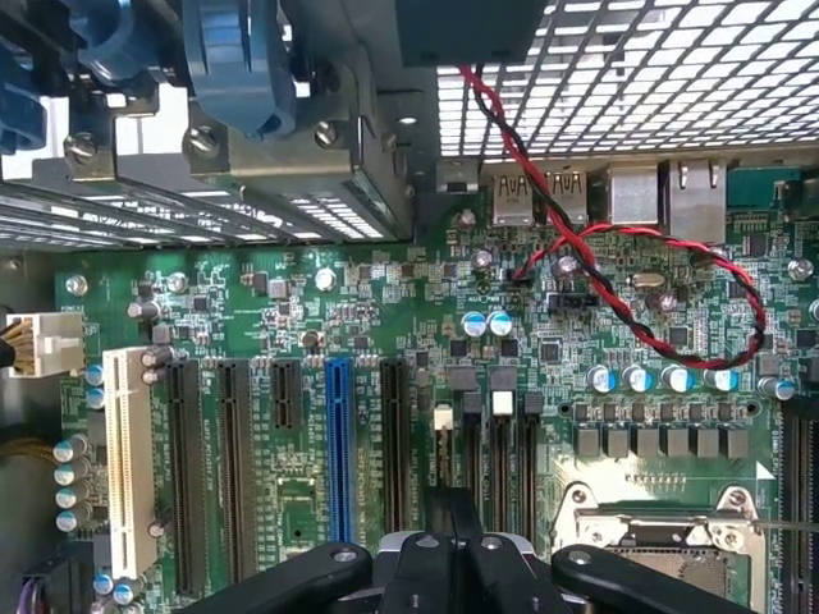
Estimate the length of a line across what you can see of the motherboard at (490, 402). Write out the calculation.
Real size ≈ 27.4 cm
Opposite edges: (62, 402), (778, 402)
Apparent size = 778 - 62 = 716 px
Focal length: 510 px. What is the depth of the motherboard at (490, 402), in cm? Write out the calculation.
Distance = focal length * real size / apparent size = 510 * 27.4 / 716 = 19.5 cm
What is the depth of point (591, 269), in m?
0.077
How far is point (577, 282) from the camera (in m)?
0.183
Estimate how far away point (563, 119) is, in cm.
11.9
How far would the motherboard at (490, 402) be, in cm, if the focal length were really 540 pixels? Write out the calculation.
Distance = focal length * real size / apparent size = 540 * 27.4 / 716 = 20.7 cm
